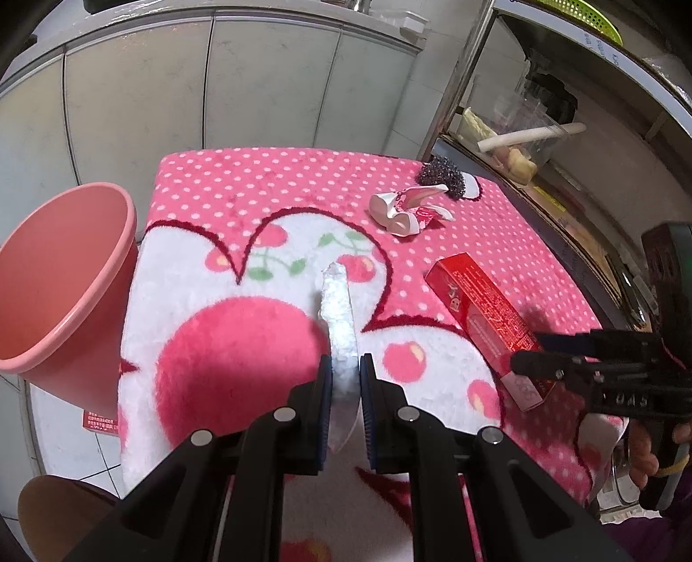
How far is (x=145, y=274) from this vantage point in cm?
14.8

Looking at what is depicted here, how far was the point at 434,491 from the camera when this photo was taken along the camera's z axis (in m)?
0.05

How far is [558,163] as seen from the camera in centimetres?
59.4

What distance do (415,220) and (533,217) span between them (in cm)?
34.1

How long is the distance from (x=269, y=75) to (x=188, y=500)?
87.1 centimetres

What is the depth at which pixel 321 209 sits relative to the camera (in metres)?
0.25

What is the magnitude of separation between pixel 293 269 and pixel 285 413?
127 mm

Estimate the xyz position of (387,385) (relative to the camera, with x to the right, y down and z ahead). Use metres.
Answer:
(0.016, 0.039, 0.096)

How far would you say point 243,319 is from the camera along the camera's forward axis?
15.5 cm

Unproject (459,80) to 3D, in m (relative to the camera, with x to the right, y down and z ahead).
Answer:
(0.227, -0.410, 0.407)

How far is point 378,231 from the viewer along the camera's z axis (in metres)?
0.25

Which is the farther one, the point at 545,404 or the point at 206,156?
the point at 206,156

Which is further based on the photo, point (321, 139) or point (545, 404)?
point (321, 139)

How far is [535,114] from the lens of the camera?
371mm

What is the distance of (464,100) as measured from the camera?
0.43 meters

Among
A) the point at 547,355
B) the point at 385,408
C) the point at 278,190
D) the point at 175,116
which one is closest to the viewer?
the point at 385,408

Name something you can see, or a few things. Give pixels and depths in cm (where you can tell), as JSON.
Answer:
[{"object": "pink bin", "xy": [62, 278]}, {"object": "scourer", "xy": [441, 178], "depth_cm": 32.3}, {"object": "white foam strip", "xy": [338, 321], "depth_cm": 13.2}, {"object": "cloth", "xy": [305, 179], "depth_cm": 27.3}, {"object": "crumpled wrapper", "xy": [408, 209]}]

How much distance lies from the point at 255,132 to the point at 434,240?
0.73 m
